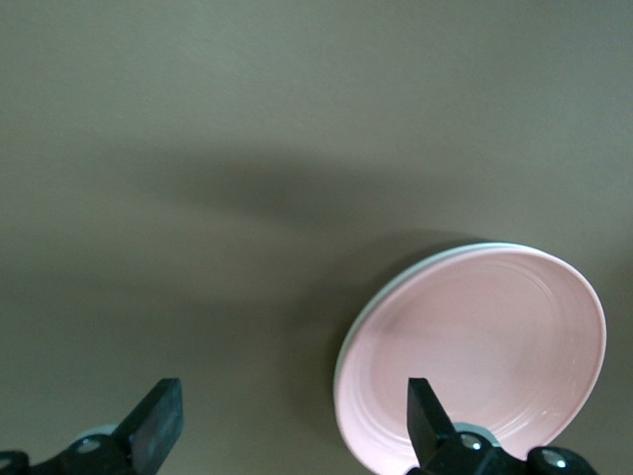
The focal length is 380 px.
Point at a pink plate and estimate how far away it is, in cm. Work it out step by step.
Position in the image: (486, 347)
Edges: (335, 372), (606, 337)
Size in the image = √((606 - 335)² + (372 - 337)²) = 273 px
Actual size ≈ 20.1 cm
Depth = focal length · actual size / size in the image = 380 · 20.1 / 273 = 28.0 cm
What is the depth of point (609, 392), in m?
0.329
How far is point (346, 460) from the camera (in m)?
0.315
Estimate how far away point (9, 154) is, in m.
0.211
